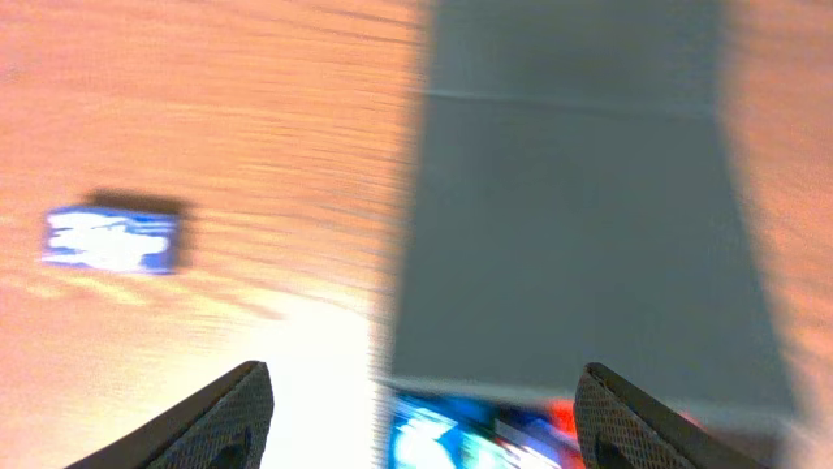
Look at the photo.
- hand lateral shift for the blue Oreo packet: left: 8in
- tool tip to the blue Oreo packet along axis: 7in
